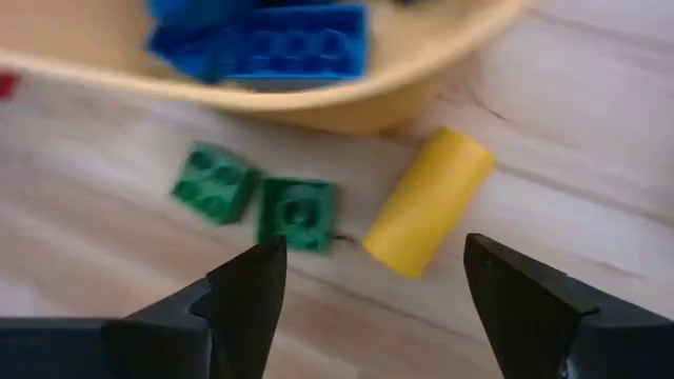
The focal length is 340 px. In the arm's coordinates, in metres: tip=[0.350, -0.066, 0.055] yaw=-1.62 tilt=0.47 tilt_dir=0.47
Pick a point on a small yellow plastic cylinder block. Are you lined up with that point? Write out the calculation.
Small yellow plastic cylinder block: at (430, 201)
Going straight down, the gripper lands at: (387, 240)
Error right in the image ≈ 0.017 m
Error up in the image ≈ 0.016 m
Image right, in the arm's axes = (cos(yaw), sin(yaw)) = (cos(-1.62), sin(-1.62)) = (-0.049, -0.999)
Image up, in the arm's axes = (-sin(yaw), cos(yaw)) = (0.999, -0.049)
Move = error right × image right + error up × image up = 0.017 × (-0.049, -0.999) + 0.016 × (0.999, -0.049) = (0.015, -0.018) m
Goal = tip + move = (0.350, -0.066) + (0.015, -0.018) = (0.365, -0.084) m
Length of the move = √(0.015² + (-0.018)²) = 0.023 m
Lined up (within 0.02 m)? 0.023 ≥ 0.02, so no
